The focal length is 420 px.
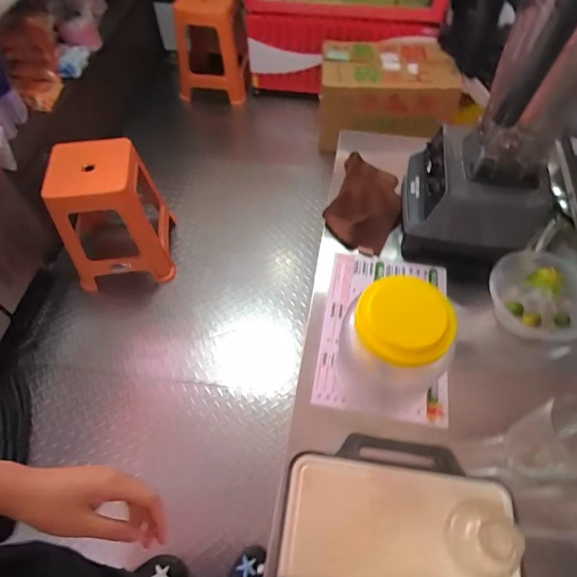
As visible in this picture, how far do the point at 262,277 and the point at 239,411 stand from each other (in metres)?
0.56

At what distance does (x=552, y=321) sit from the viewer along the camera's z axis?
0.69m

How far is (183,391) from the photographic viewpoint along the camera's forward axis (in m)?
1.45

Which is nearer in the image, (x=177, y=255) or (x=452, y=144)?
(x=452, y=144)

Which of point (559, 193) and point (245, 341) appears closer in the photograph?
point (559, 193)

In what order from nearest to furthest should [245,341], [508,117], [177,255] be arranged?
[508,117] → [245,341] → [177,255]

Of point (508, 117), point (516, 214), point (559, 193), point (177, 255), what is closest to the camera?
point (508, 117)

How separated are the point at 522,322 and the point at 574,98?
1.094 ft

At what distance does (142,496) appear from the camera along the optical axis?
16.46 inches

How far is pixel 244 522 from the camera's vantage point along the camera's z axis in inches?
49.22

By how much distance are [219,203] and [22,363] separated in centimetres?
100.7

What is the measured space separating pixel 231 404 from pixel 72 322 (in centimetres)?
71.8

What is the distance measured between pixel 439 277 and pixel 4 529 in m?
0.72

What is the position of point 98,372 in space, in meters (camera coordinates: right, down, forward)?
(-0.677, 0.300, 1.489)

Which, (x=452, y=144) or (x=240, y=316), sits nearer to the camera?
(x=452, y=144)

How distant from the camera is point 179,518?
1.27 m

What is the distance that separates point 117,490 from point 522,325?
630 mm

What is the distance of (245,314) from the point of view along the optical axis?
1.61m

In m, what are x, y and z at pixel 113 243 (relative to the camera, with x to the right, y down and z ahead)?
(-0.767, -0.197, 1.828)

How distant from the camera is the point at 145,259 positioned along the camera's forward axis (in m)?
1.59

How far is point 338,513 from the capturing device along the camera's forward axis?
0.55 m

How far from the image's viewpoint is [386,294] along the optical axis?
528 mm

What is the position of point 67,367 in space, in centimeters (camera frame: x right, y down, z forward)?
(-79.8, 28.5, 150.8)
